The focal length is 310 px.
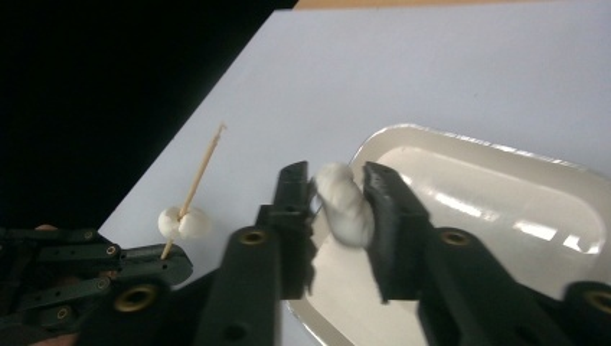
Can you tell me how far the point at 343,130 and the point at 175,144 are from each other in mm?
268

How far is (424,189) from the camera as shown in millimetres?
209

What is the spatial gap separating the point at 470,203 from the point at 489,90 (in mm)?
90

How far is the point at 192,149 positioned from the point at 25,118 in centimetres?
51.4

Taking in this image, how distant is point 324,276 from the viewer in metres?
0.218

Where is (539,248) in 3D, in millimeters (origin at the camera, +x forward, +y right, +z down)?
(161, 122, 39)

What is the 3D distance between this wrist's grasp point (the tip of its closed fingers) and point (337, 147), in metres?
0.164

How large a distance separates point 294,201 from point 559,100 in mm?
202

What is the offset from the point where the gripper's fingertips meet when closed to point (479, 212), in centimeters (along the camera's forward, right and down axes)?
(7.2, 9.5, 1.5)

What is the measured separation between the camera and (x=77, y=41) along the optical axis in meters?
0.634

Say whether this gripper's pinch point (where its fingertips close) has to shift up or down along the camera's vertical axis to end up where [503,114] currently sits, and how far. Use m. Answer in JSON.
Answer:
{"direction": "up", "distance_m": 0.048}

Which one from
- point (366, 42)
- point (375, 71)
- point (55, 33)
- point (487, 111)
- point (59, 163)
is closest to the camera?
point (487, 111)

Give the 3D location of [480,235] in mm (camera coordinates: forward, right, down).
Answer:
(178, 101, 35)

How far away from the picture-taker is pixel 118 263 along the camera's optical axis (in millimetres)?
204

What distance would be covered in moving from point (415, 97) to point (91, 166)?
762mm

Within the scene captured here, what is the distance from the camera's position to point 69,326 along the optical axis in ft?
0.590

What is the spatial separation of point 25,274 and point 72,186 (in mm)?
670

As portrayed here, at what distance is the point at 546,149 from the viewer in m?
0.183

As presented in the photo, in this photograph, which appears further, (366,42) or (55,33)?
(55,33)

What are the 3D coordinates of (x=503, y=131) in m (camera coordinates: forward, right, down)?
(0.202, 0.130, -0.027)

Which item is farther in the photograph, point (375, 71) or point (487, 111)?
point (375, 71)

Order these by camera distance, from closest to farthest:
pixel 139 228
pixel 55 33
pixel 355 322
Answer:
pixel 355 322 < pixel 139 228 < pixel 55 33

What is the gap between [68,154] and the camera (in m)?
0.705

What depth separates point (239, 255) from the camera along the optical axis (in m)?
0.063

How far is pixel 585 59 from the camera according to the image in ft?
0.645

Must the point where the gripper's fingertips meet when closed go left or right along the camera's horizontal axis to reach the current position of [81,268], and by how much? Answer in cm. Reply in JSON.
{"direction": "left", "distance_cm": 15.2}

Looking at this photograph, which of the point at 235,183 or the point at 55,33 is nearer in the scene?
the point at 235,183
